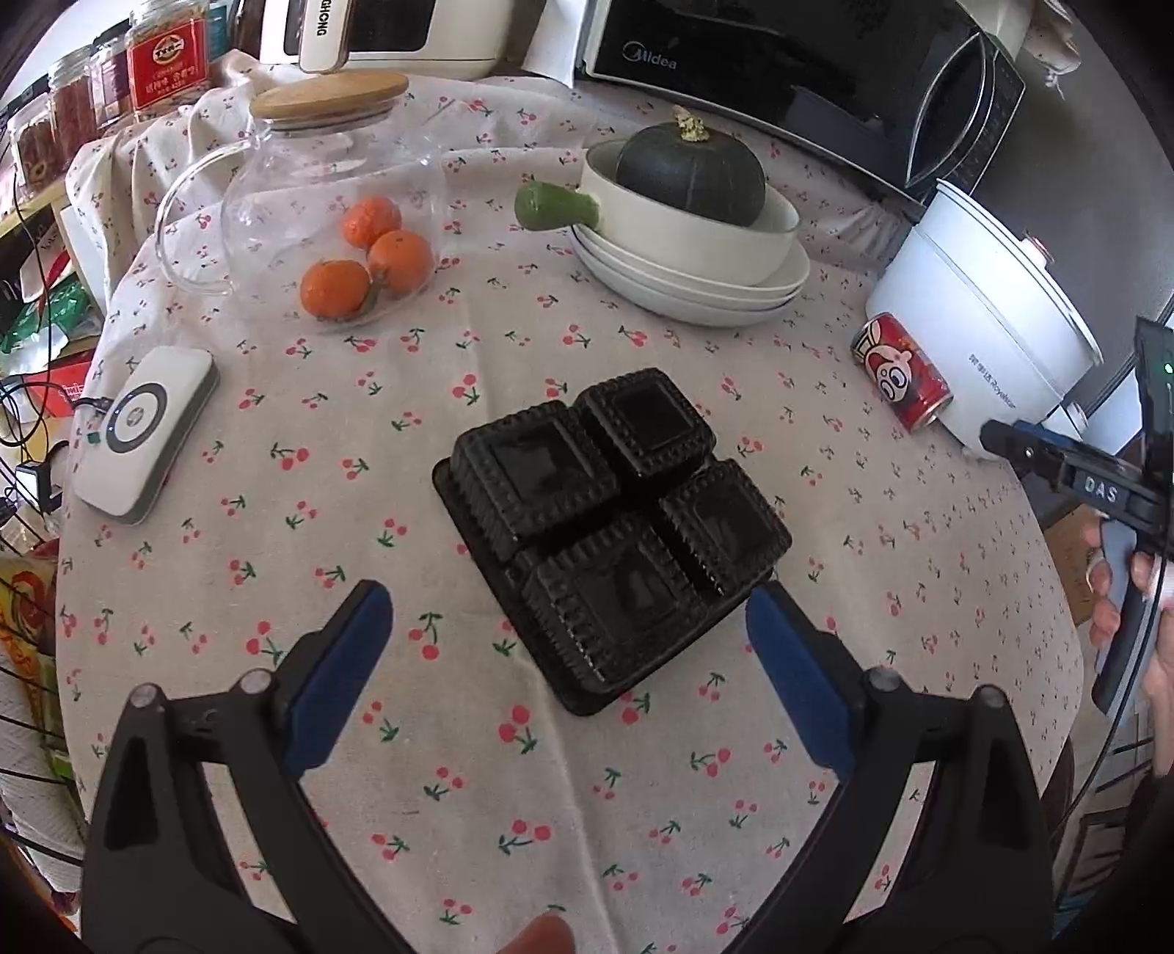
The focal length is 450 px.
The black plastic tray is how far from the camera in cm?
14.7

I need the width of the black plastic tray. (in cm)
10.6

